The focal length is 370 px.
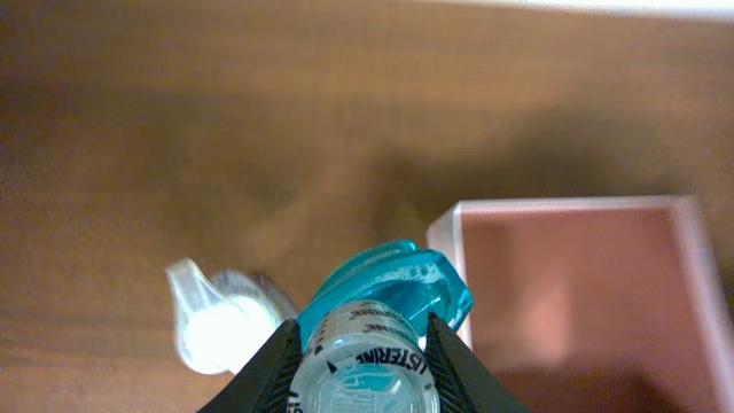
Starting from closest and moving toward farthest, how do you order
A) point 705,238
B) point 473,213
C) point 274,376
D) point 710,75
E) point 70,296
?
point 274,376, point 473,213, point 70,296, point 705,238, point 710,75

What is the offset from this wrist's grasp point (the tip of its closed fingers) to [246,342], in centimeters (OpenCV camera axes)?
(-7.0, 4.5, 12.1)

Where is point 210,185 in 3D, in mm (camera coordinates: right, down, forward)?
(-158, -22, 372)

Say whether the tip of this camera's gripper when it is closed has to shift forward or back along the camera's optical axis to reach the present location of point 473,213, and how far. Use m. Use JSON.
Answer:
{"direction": "forward", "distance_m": 0.194}

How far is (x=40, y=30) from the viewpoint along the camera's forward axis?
405 millimetres

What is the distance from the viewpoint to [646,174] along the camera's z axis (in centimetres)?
40.2

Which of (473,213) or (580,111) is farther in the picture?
(580,111)

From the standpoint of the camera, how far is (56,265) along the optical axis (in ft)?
1.13

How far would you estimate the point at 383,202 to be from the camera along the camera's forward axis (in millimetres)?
377

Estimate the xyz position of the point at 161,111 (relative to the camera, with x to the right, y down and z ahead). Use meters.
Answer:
(-0.218, -0.101, 0.390)

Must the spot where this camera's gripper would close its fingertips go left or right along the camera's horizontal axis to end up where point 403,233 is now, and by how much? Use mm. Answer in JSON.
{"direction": "right", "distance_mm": 36}

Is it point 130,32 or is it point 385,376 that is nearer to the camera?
point 385,376

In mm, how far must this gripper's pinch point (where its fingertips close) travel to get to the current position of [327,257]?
268

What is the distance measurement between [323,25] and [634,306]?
1.454 feet

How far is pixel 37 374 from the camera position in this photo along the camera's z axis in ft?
1.05

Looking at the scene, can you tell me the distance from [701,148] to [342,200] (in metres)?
0.41

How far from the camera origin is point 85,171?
14.53 inches

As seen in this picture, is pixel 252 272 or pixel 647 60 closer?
pixel 252 272

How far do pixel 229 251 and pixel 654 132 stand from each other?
1.565 feet

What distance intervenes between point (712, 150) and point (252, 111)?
0.51m

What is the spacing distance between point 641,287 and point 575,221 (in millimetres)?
82

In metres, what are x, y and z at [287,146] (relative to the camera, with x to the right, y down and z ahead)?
(-0.084, -0.063, 0.387)

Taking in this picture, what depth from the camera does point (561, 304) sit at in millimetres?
360

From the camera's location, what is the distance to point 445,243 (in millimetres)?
301

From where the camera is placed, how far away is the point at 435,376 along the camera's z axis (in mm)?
82

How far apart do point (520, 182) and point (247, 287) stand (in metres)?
0.29

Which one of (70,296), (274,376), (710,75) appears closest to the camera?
(274,376)
